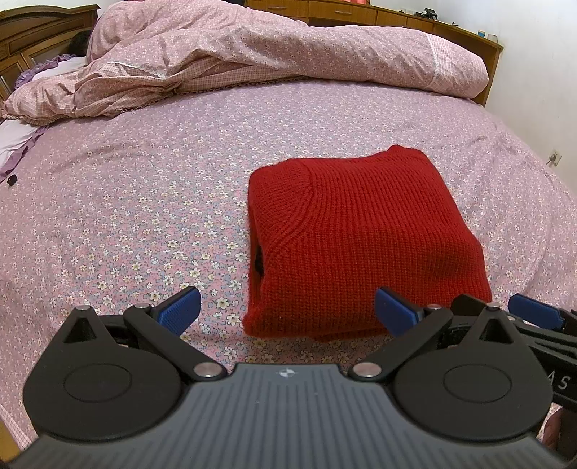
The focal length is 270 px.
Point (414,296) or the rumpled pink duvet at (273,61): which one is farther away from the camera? the rumpled pink duvet at (273,61)
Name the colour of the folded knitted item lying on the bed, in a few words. Deep red
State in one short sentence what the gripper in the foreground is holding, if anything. The gripper isn't holding anything.
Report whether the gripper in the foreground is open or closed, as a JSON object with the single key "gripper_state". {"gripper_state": "open"}
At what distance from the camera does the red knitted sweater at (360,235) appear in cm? 19.8 cm
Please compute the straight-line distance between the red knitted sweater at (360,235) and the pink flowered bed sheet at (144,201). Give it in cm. 28.9 cm
